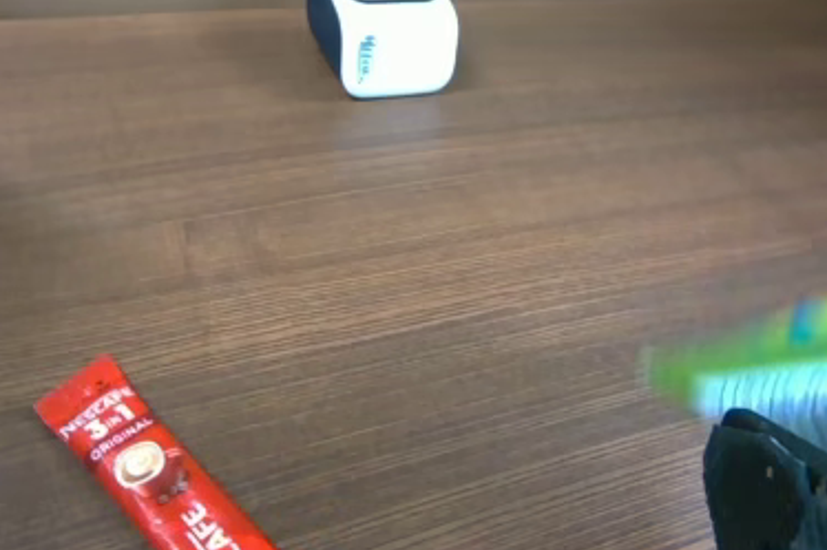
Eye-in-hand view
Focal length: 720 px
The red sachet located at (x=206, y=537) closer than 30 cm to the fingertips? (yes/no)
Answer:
Yes
